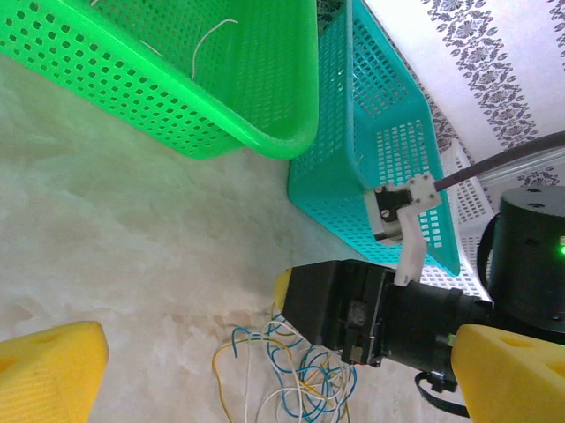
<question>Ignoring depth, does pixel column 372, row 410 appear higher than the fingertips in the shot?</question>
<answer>no</answer>
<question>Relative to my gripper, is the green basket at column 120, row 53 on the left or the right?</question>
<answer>left</answer>
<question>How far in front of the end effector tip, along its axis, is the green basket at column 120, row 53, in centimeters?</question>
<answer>12</answer>
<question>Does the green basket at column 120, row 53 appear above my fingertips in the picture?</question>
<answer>yes</answer>
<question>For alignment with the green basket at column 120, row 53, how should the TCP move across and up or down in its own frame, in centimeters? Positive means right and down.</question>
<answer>(-8, -7)</answer>
